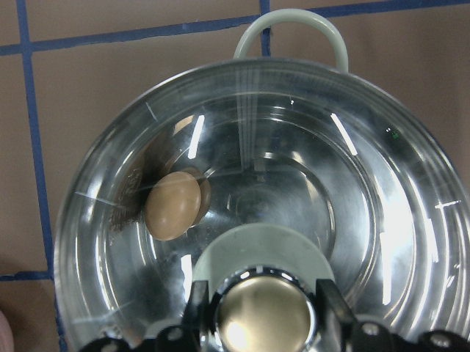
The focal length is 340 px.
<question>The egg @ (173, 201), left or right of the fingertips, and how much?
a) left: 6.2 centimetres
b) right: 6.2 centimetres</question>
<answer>a) left: 6.2 centimetres</answer>
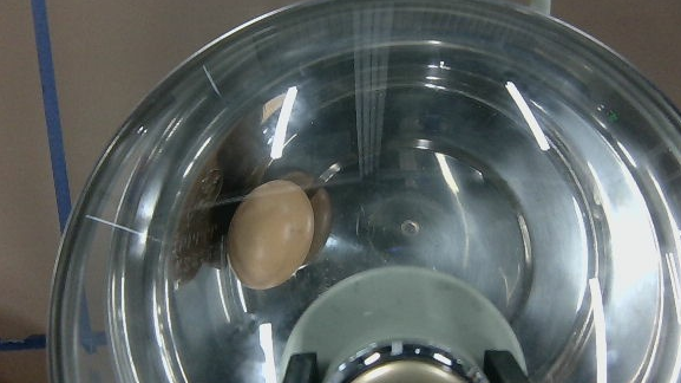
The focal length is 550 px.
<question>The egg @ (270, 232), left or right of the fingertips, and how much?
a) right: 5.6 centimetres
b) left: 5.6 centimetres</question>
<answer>b) left: 5.6 centimetres</answer>
